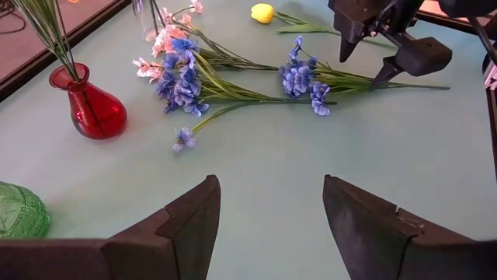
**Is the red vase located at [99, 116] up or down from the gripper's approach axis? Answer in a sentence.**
In the end effector's frame, the vertical direction toward the red vase located at [99, 116] is down.

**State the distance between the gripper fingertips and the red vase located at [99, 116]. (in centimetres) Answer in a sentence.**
From the end effector fingertips to the red vase located at [99, 116] it is 31.3 cm.

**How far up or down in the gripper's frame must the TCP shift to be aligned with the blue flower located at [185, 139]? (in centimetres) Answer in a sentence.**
In the end effector's frame, the vertical correction needed to align with the blue flower located at [185, 139] is 5.8 cm down.

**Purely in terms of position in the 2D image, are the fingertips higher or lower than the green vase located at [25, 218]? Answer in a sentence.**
In the 2D image, the fingertips appear higher than the green vase located at [25, 218].

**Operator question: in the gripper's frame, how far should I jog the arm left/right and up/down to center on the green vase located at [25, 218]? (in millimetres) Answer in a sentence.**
The sideways and vertical offset from the gripper's axis to the green vase located at [25, 218] is 239 mm left and 104 mm down.

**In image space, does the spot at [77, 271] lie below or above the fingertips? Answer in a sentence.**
The spot at [77, 271] appears below the fingertips in the frame.

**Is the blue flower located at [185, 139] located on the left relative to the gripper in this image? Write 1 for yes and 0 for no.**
1

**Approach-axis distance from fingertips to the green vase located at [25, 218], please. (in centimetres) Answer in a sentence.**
The forward distance from the fingertips along the approach axis to the green vase located at [25, 218] is 11.4 cm.

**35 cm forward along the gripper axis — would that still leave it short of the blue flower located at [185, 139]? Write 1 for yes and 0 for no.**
0

